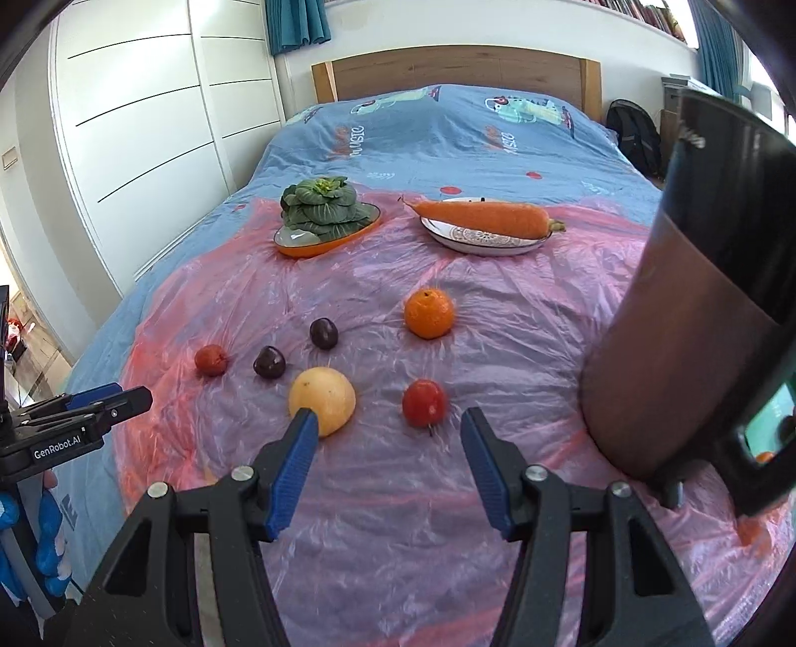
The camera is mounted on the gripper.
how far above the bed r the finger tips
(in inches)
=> The tool tip's height over the bed is 3.0 inches.
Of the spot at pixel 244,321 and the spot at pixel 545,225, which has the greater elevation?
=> The one that's higher is the spot at pixel 545,225.
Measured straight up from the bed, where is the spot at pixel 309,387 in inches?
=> Relative to the bed, the height of the spot at pixel 309,387 is 1.1 inches.
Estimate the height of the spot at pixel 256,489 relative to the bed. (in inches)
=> The spot at pixel 256,489 is 4.6 inches above the bed.
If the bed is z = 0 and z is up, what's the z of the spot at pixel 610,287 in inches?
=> Relative to the bed, the height of the spot at pixel 610,287 is 0.7 inches.
